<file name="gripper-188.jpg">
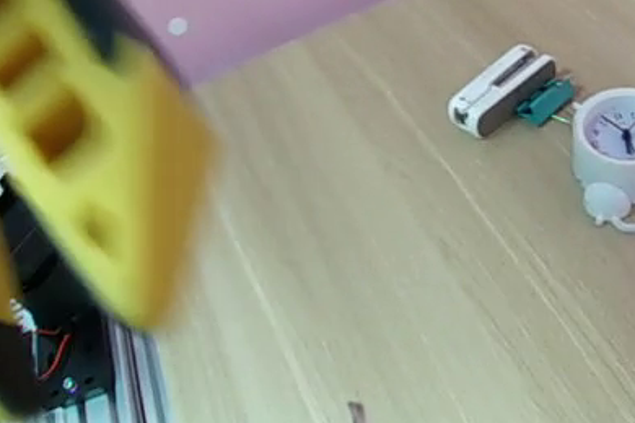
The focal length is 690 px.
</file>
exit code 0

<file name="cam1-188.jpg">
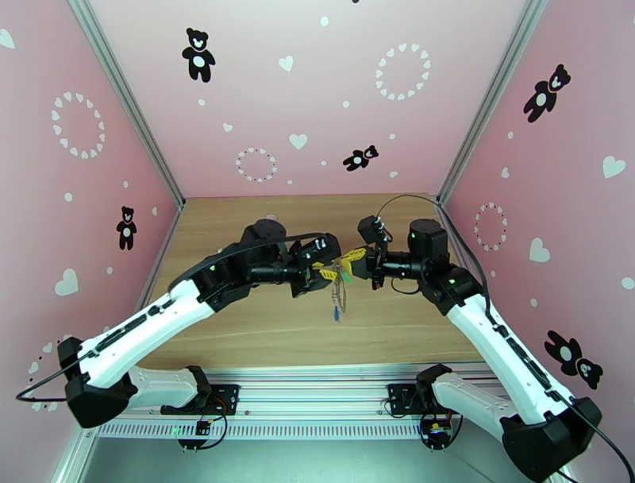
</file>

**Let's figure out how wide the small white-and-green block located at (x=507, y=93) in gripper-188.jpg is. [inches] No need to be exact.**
approximately 2 in

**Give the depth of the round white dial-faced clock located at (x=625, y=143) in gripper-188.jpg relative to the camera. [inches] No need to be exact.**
approximately 20 in

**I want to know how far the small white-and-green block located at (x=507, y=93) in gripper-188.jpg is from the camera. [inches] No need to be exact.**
approximately 23 in

